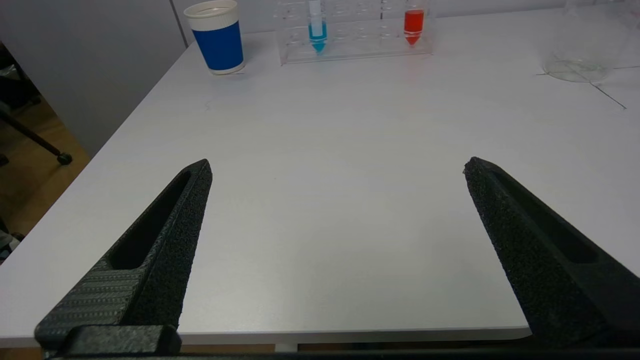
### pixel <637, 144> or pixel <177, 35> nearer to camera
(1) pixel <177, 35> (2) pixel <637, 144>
2

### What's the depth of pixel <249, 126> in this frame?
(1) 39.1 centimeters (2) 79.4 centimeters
1

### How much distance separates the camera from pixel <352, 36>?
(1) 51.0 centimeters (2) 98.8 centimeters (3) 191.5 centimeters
1

